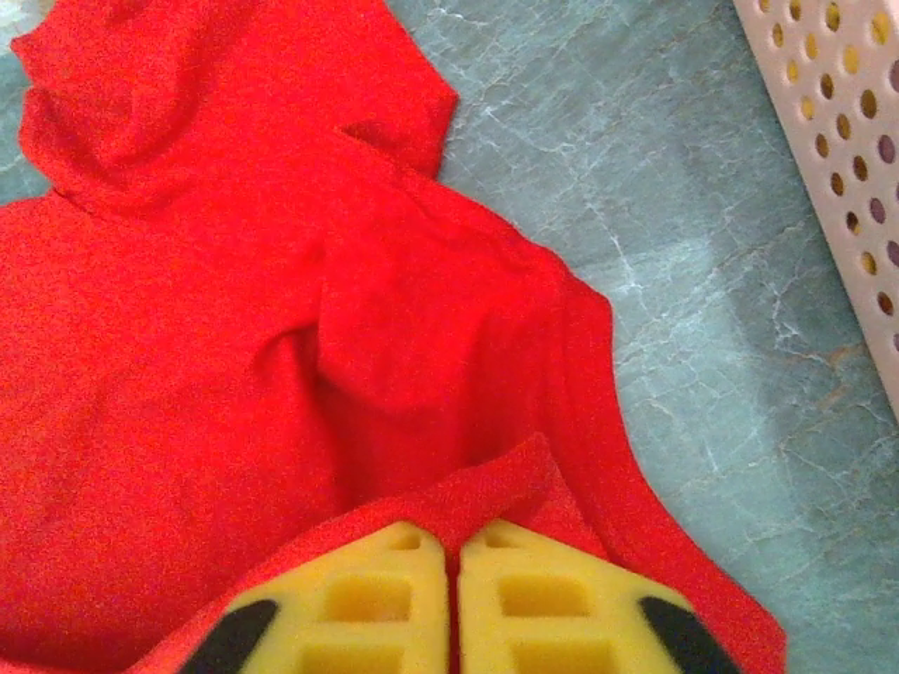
The forward offset of the red cloth @ column 278, row 350 from the gripper's fingertips along the approach axis is 5.0 inches.
To grasp the red cloth @ column 278, row 350, the jaws have to slide left.
